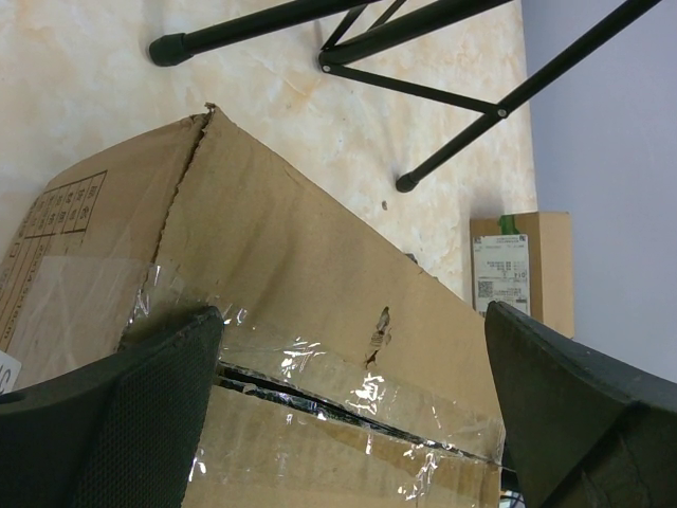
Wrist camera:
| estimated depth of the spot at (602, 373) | 9 cm |
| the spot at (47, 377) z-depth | 14 cm |
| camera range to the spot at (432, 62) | 56 cm |
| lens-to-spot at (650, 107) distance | 70 cm |
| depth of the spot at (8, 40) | 25 cm |
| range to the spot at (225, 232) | 14 cm |
